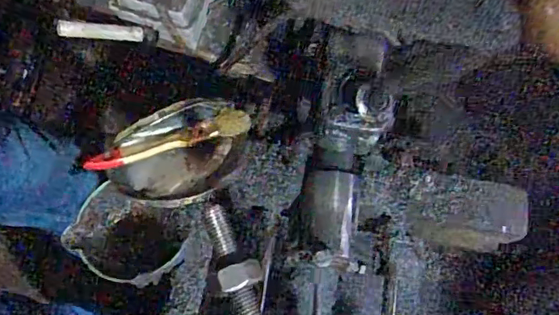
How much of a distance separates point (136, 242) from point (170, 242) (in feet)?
0.13

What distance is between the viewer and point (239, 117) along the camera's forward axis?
573mm

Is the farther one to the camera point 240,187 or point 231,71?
point 231,71

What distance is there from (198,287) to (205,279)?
12 millimetres

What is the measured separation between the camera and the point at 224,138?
57.1cm

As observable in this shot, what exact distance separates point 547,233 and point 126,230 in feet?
1.61

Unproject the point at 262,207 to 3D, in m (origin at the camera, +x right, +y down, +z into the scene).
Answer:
(-0.019, 0.055, 0.565)

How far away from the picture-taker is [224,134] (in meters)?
0.57

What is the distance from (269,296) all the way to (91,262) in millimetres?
214

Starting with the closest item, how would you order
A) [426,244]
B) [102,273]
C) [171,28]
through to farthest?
1. [102,273]
2. [426,244]
3. [171,28]

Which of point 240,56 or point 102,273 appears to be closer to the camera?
point 102,273

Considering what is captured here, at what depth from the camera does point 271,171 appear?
564 mm

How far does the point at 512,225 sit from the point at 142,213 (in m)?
0.42

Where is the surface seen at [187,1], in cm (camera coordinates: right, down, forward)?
(-11.8, -19.9, 65.8)

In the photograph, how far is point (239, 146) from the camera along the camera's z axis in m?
0.57

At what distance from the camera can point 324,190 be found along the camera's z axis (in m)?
0.56

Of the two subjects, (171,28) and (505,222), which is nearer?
(505,222)

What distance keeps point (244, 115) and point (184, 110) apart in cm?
6.5

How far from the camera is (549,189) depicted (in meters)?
0.58

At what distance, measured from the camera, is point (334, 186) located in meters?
0.56

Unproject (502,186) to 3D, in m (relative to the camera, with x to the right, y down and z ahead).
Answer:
(0.247, 0.033, 0.574)

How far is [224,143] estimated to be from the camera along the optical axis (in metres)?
0.57

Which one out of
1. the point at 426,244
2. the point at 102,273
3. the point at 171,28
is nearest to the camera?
the point at 102,273
